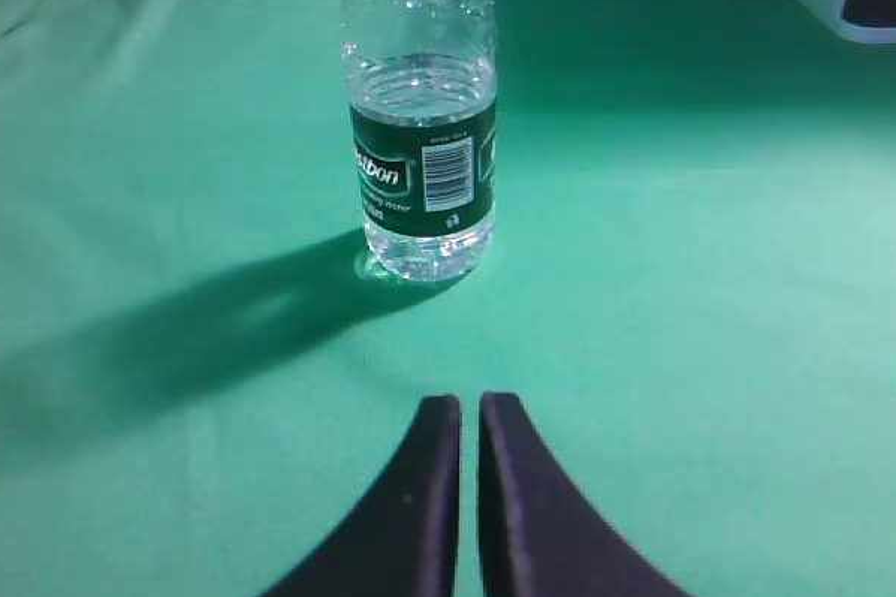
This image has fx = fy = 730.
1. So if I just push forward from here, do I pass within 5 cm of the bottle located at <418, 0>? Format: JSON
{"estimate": false}
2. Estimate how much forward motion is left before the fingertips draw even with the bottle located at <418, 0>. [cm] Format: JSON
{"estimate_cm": 17.2}
